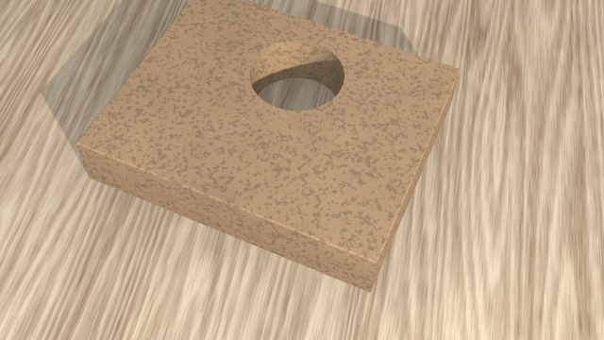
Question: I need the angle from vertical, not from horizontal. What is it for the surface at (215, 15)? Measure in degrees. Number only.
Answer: 90

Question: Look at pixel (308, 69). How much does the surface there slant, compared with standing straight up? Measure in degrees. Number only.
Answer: 0

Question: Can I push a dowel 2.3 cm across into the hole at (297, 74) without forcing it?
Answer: yes

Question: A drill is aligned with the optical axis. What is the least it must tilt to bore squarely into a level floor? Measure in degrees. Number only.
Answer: 35

